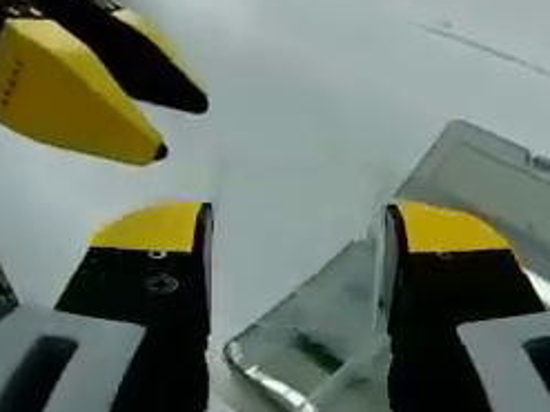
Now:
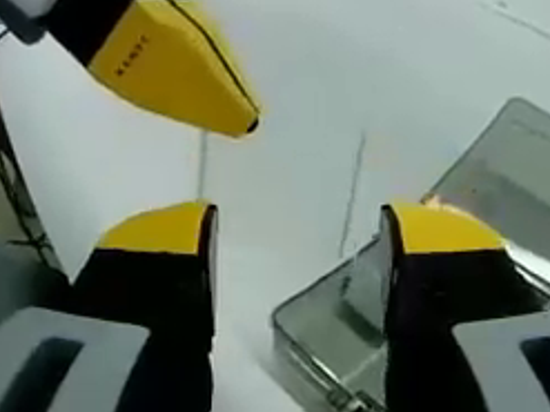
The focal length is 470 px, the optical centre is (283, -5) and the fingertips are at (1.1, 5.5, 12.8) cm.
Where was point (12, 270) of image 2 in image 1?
out of view
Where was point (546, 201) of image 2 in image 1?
[495, 216]
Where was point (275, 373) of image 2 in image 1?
[233, 402]
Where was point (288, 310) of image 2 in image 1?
[244, 340]
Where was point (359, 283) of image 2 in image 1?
[312, 312]
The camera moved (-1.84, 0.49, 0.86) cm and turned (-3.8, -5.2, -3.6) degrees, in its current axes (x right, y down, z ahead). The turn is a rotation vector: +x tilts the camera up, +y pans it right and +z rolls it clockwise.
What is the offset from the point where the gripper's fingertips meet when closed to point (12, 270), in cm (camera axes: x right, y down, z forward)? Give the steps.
Match in image 1: out of view, so can't triangulate
Estimated depth ≈ 22.1 cm
Right of the camera ≈ -17.1 cm
Down from the camera ≈ 17.3 cm
Offset = (right, down, depth) - fingertips = (-17.1, 17.3, 22.1) - (1.1, 5.5, 12.8) = (-18.2, 11.8, 9.3) cm
Would closing now pinch that exact spot? no
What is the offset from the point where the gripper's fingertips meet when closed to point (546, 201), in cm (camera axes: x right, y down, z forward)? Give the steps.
Match in image 1: (495, 216)
Lens distortion: too large to triangulate
Estimated depth ≈ 24.9 cm
Right of the camera ≈ 17.1 cm
Down from the camera ≈ 13.4 cm
Offset = (right, down, depth) - fingertips = (17.1, 13.4, 24.9) - (1.1, 5.5, 12.8) = (16.0, 7.9, 12.1) cm
Would closing now pinch that exact spot? no
